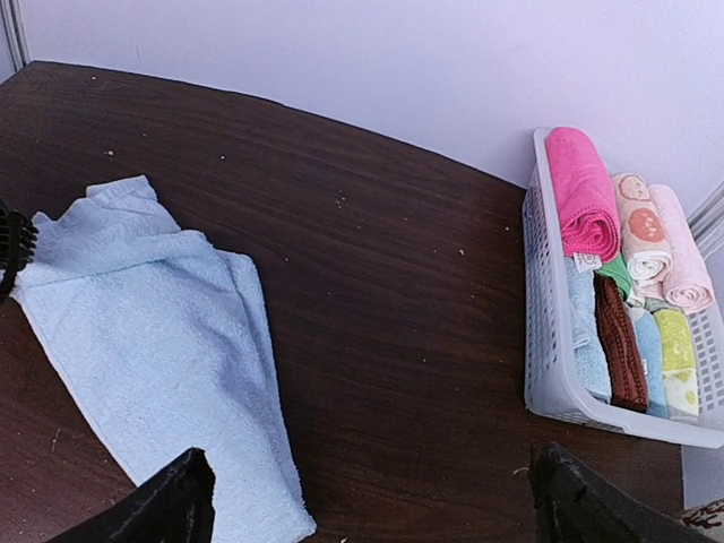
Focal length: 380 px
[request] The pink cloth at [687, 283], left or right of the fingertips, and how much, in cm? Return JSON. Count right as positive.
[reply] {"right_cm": 34}
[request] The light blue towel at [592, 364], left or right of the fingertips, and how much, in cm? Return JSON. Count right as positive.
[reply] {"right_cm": 17}
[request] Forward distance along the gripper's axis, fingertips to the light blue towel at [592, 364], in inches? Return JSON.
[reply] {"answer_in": 5}
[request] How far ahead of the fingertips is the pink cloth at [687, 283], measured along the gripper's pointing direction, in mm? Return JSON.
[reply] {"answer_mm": 216}
